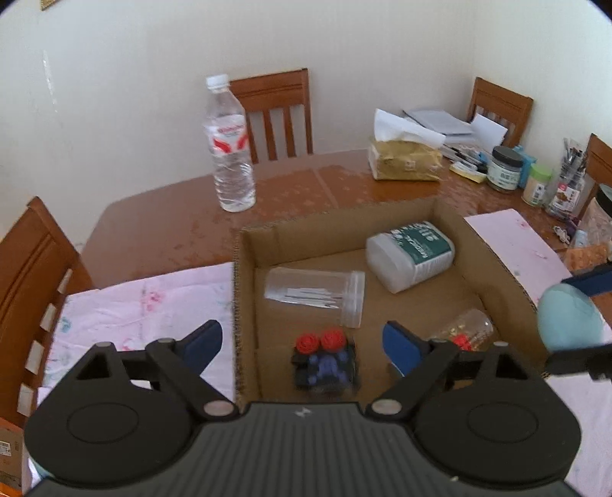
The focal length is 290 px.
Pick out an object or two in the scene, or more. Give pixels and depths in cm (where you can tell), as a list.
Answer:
- white tub [411,256]: 27.2 cm
- cardboard box [455,222]: 29.6 cm
- tissue pack [406,159]: 46.3 cm
- glitter jar [465,333]: 19.6 cm
- water bottle [230,145]
- clear jar [318,293]

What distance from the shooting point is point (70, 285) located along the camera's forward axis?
0.36 meters

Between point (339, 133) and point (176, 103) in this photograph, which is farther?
point (339, 133)

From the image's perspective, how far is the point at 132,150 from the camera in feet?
3.38

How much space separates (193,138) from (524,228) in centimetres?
119.5

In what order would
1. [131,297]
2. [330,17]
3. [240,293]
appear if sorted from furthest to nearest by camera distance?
[330,17] → [131,297] → [240,293]

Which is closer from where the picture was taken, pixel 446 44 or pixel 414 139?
pixel 414 139

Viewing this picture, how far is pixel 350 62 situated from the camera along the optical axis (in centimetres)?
101.5

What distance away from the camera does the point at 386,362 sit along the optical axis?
0.24 metres

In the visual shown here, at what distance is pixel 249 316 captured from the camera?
0.827ft

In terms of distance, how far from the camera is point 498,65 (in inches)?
35.23

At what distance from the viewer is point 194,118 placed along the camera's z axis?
1.03 metres

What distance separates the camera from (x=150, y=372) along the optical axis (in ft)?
0.27

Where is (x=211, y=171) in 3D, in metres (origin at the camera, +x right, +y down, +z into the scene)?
(-0.410, -0.384, 1.198)

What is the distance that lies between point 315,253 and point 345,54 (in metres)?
1.09

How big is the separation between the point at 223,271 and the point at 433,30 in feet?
4.77

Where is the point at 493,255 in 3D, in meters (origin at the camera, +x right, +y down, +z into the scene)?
(0.188, -0.002, 0.236)

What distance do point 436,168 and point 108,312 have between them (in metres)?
0.58
